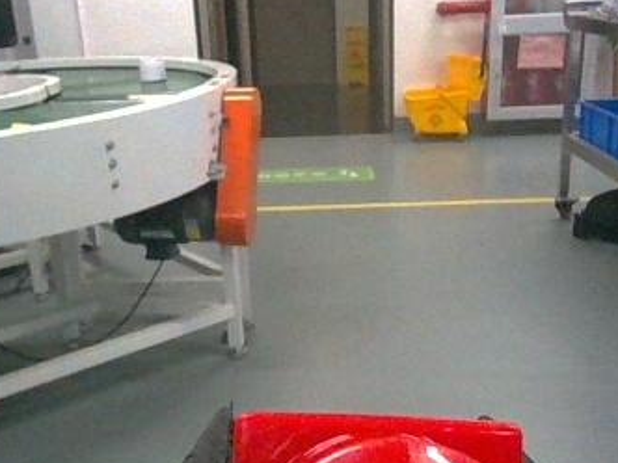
Checking the point at (62, 136) against the point at (34, 110), the one with less depth is the point at (62, 136).
Seen from the camera, the point at (244, 95) lies at a depth of 209 centimeters.
The distance from the point at (123, 157) to the point at (62, 136) is 16 centimeters.
Of the point at (233, 105) and the point at (123, 157), the one nearer the lens is the point at (123, 157).
The range from the camera to the point at (112, 185) is 170 centimeters.
